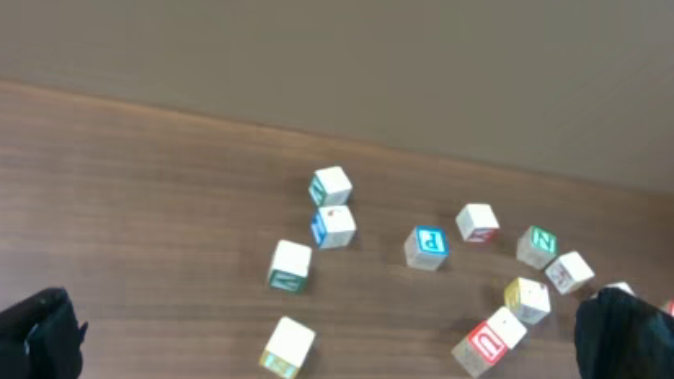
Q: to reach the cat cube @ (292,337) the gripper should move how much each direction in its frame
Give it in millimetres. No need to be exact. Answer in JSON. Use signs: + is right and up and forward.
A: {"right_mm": -33, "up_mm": -254, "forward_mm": 227}
